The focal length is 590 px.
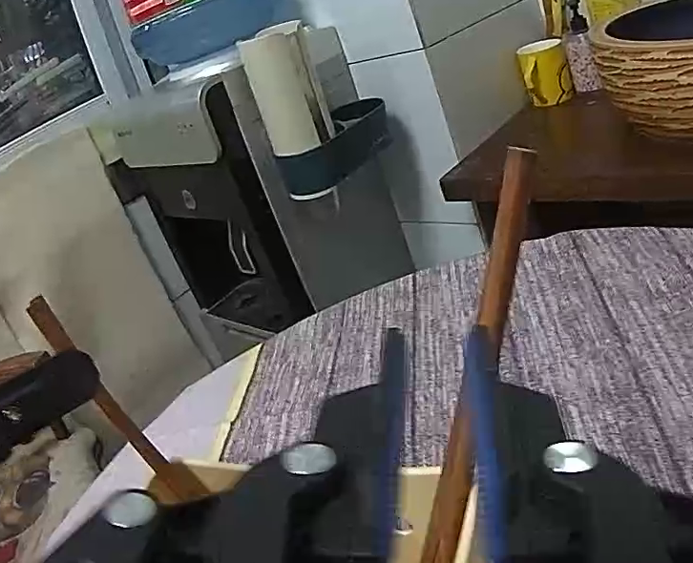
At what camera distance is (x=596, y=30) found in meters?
0.71

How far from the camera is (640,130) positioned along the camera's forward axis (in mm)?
688

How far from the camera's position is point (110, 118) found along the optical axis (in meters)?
0.94

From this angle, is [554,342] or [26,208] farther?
[26,208]

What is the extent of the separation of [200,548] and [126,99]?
107.9 cm

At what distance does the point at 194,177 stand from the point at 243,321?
0.29 meters

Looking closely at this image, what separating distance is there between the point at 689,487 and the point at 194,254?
909 mm

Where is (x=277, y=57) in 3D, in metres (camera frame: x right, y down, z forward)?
(-0.094, -0.280, 0.707)

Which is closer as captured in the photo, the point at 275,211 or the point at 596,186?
the point at 596,186

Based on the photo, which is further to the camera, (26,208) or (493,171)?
(26,208)

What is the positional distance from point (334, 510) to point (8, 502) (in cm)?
81.2

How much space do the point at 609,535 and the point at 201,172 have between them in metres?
0.83

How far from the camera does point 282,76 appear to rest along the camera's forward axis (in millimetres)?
720

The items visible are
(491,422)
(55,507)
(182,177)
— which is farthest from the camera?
(182,177)

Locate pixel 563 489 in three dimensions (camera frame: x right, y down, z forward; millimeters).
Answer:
(28, 29, 72)

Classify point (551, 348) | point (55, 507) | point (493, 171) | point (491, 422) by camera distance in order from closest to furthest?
1. point (491, 422)
2. point (551, 348)
3. point (55, 507)
4. point (493, 171)

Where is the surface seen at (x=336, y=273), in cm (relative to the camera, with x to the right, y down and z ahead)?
(-1.6, -1.3, 94.6)

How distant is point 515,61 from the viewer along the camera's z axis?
37.85 inches

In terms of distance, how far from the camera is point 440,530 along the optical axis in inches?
7.15

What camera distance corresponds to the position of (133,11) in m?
0.79

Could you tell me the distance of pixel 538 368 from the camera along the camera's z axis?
1.400 feet

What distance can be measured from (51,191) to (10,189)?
77 millimetres

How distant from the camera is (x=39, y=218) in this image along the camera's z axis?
908mm
